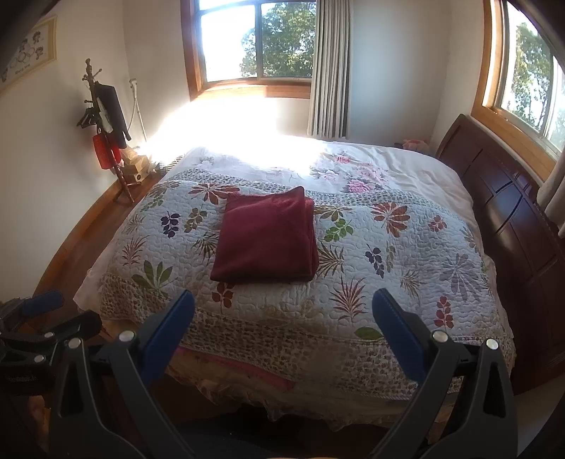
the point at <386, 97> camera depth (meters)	1.52
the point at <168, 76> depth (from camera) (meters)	1.70
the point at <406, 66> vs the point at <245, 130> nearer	point at <406, 66>
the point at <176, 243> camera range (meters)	0.58
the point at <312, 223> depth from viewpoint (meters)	0.55
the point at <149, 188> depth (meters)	2.15
